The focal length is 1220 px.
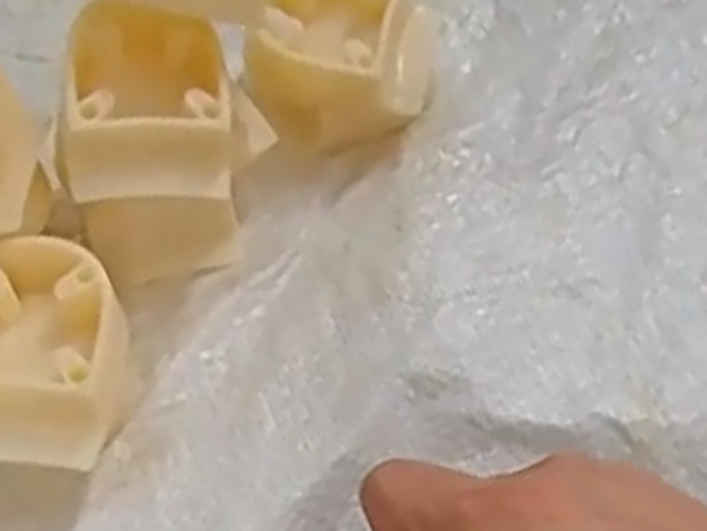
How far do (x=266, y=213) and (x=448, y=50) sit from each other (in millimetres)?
98

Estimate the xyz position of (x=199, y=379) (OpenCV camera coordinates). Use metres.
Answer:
(-0.045, 0.033, 0.356)

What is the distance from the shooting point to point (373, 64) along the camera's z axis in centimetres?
38.6

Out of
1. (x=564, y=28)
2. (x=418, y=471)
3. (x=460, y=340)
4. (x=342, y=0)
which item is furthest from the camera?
(x=564, y=28)

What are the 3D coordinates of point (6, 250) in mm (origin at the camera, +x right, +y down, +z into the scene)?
(-95, -4, 335)

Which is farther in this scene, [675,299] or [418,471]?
[675,299]

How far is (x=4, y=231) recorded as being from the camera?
0.329m

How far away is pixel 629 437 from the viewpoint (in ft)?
1.127

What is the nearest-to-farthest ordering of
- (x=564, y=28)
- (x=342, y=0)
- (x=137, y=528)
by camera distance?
(x=137, y=528), (x=342, y=0), (x=564, y=28)

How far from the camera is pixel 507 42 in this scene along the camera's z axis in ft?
1.444

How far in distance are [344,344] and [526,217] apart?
0.078 m

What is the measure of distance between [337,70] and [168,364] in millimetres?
106

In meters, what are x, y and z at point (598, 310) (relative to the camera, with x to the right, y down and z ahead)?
(0.075, 0.014, 0.371)

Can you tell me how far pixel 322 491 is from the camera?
1.078 ft

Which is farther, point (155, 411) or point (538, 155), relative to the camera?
point (538, 155)

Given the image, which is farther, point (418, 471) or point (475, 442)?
point (475, 442)

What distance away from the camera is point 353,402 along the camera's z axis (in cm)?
34.5

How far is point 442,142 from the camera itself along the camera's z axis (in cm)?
40.9

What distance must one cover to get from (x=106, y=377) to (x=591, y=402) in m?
0.137

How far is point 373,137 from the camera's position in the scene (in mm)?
405

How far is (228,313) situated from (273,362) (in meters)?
0.024

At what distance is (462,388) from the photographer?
34.8 centimetres

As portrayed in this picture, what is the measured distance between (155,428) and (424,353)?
8.0cm
